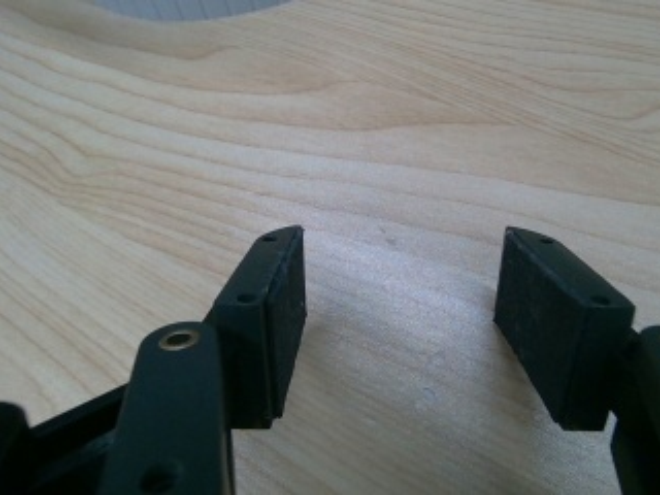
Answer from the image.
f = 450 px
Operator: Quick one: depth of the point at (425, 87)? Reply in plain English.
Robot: I'd estimate 149 mm.
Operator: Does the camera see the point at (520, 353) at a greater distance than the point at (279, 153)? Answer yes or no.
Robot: No
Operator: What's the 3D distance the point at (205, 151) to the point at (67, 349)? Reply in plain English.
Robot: About 70 mm, straight-line.
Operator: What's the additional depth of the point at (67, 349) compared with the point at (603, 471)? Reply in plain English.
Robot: Around 35 mm deeper.
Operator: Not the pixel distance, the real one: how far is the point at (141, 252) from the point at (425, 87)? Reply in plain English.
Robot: approx 104 mm
